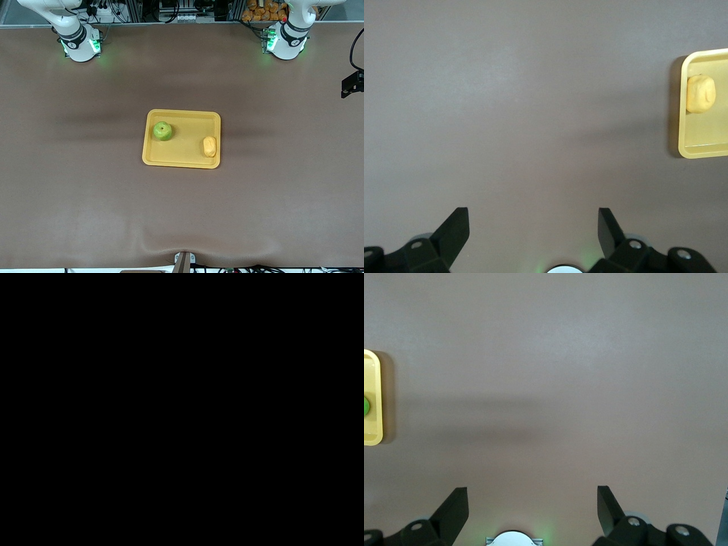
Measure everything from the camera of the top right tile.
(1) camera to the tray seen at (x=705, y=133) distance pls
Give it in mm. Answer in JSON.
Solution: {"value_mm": 563}
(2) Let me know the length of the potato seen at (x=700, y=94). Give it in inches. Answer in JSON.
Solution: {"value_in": 3.5}
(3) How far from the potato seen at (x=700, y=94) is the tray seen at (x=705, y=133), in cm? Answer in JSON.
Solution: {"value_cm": 12.3}
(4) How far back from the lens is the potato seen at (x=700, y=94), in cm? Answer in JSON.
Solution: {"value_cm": 49.9}
